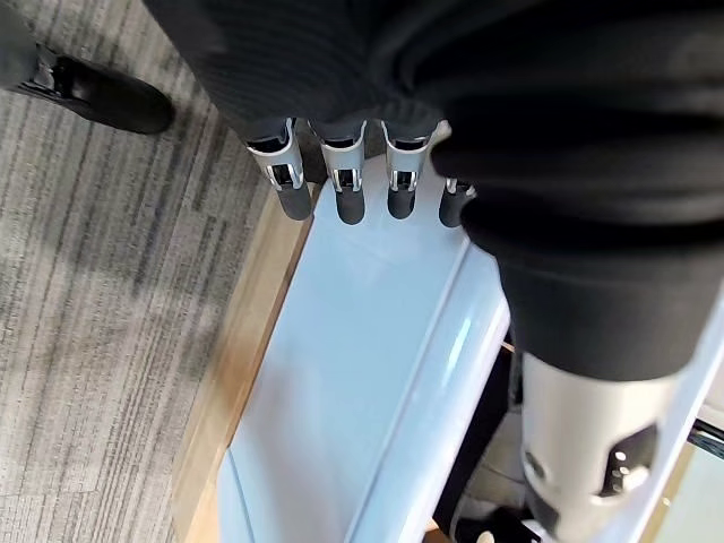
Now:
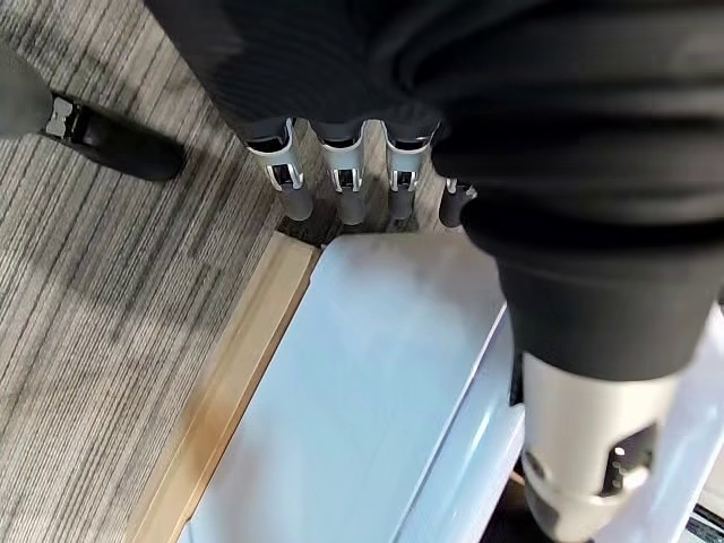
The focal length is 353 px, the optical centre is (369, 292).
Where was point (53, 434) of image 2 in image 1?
[91, 389]
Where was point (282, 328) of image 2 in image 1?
[292, 267]
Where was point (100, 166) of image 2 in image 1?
[93, 123]
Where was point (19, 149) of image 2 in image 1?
[12, 111]
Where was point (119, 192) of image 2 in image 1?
[115, 148]
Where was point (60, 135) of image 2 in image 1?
[49, 88]
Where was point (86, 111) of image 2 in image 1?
[69, 63]
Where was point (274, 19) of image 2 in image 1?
on the gripper
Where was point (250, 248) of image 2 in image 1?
[252, 198]
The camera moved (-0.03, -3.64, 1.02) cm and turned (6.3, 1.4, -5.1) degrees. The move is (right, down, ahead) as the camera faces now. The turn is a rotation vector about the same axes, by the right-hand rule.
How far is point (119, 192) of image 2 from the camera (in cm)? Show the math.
Same point in image 1: (115, 148)
Lens distortion: small
Corrected for the turn = (115, 148) rotated by (-6.3, -1.4, 5.1) degrees = (124, 168)
Shift in y = 168 - 192 = -24 px
Pixels from centre = 168 - 292 = -124 px
Depth = (focal length * move down - pixels from centre * move ahead) / shift = (353 * (-3.64) - (-124) * 1.02) / (-24) = (-1284.92 - (-126.48)) / (-24) = -1158.44 / (-24) = 48.3 cm
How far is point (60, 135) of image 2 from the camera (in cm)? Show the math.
Same point in image 1: (49, 88)
Lens distortion: small
Corrected for the turn = (49, 88) rotated by (-6.3, -1.4, 5.1) degrees = (70, 107)
Shift in y = 107 - 135 = -28 px
Pixels from centre = 107 - 292 = -185 px
Depth = (focal length * move down - pixels from centre * move ahead) / shift = (353 * (-3.64) - (-185) * 1.02) / (-28) = (-1284.92 - (-188.7)) / (-28) = -1096.22 / (-28) = 39.2 cm
